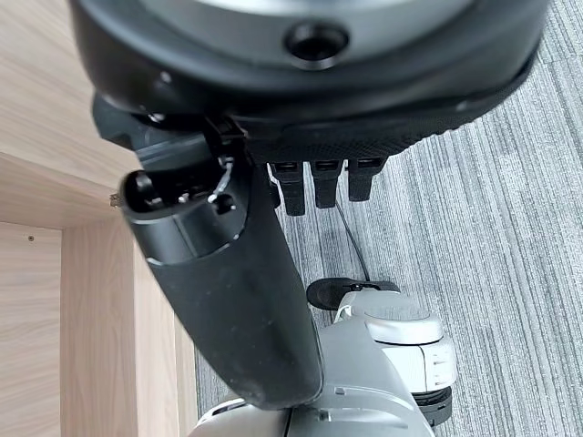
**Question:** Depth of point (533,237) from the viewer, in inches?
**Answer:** roughly 20.8 in

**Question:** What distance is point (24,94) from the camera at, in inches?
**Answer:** roughly 10.1 in

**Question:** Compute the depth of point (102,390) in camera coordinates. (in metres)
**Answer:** roughly 0.585 m

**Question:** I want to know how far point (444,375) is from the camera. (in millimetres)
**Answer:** roughly 240 mm

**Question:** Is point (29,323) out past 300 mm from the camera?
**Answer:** yes

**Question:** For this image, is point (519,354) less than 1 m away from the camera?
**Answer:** yes

